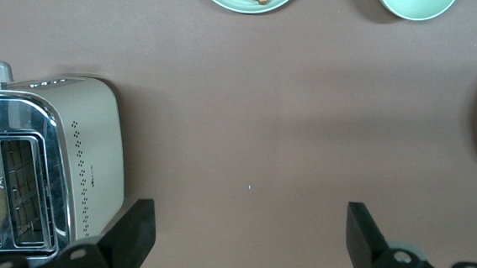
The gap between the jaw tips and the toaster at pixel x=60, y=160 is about 33.5 cm.
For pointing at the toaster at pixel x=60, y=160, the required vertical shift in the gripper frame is down.
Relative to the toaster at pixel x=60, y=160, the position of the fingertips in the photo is lower.
